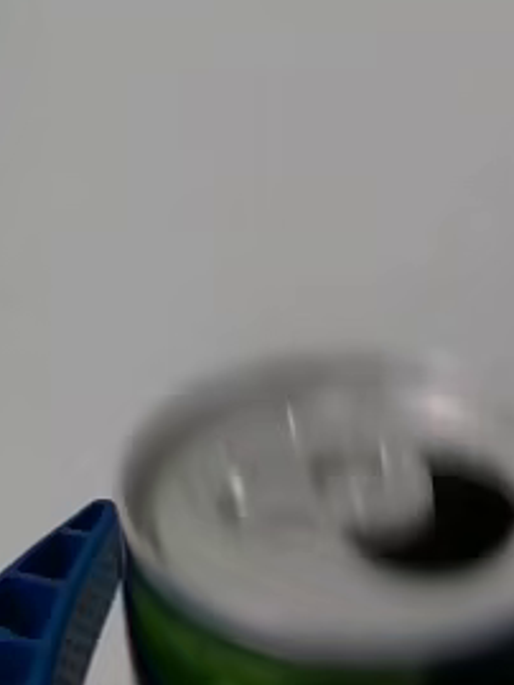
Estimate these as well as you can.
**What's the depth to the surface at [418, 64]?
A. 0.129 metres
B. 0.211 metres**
B

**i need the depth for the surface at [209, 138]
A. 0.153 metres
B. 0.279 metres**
B

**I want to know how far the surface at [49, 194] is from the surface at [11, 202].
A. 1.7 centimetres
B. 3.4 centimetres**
B

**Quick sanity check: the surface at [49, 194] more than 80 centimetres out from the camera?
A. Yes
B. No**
B

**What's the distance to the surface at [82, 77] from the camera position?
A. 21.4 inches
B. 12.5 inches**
B

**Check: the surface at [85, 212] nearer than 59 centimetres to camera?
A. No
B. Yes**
B

